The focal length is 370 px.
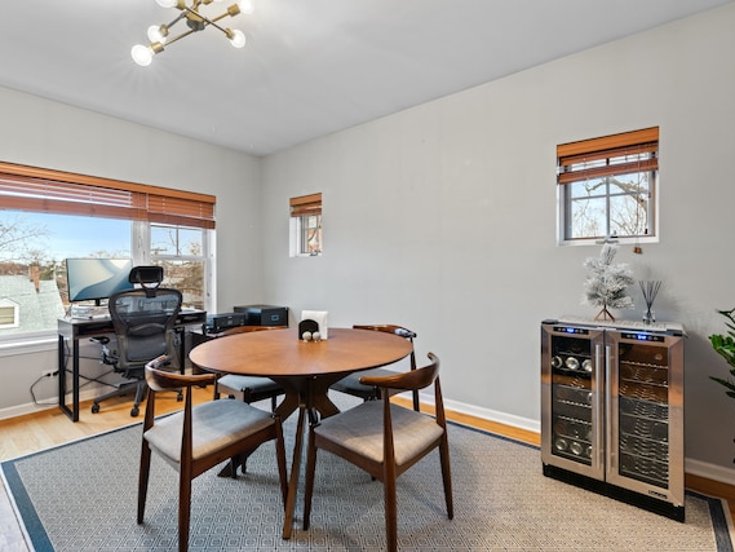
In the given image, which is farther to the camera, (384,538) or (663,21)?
(663,21)

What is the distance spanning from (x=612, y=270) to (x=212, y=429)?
2.27 meters

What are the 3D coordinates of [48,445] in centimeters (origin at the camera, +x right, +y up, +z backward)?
(-216, -114, -246)

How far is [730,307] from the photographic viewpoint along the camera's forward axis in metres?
2.07

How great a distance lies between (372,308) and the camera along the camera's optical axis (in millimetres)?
3602

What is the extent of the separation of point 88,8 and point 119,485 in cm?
259

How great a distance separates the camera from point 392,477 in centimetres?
146

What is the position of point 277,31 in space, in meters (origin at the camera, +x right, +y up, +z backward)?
(-0.54, 1.44, -2.18)

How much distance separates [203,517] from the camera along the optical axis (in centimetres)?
176

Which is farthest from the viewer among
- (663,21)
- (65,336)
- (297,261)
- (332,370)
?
(297,261)

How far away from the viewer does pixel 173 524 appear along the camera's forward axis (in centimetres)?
172

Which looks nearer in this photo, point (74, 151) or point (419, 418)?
point (419, 418)

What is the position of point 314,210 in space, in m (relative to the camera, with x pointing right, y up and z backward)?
(-0.59, 0.73, -4.08)

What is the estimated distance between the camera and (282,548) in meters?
1.58

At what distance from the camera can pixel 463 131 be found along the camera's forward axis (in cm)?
299

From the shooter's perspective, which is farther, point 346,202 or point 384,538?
point 346,202

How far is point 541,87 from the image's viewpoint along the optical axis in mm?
2637

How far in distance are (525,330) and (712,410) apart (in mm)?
1046

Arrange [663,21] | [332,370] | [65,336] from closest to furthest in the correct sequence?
[332,370] < [663,21] < [65,336]

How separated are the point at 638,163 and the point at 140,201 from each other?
13.5 ft

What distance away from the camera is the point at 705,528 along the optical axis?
1.74 meters

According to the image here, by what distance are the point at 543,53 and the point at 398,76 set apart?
3.17ft

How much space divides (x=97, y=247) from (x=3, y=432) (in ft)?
5.32
